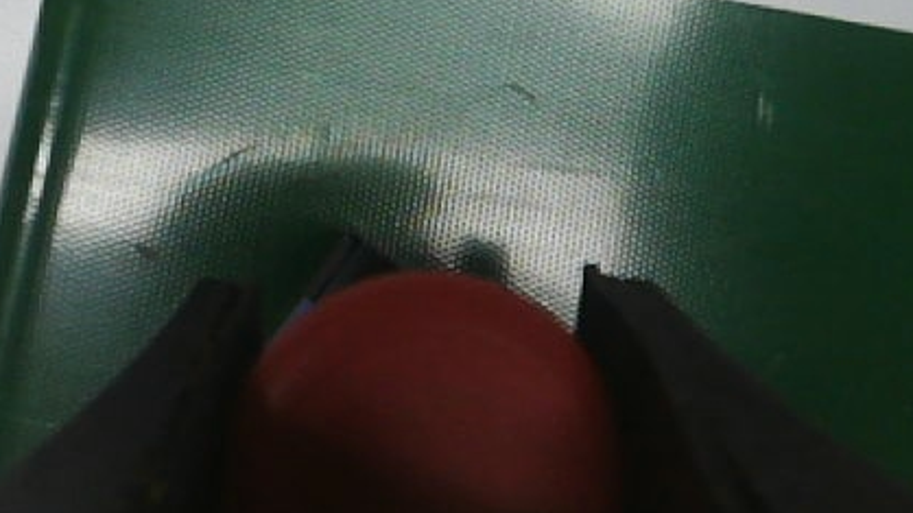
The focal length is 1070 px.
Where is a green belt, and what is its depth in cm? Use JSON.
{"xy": [804, 199], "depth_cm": 17.7}
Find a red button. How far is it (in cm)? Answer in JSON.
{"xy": [424, 472], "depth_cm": 10.2}
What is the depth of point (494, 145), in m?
0.175
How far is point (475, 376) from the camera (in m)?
0.105
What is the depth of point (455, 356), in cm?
10.6
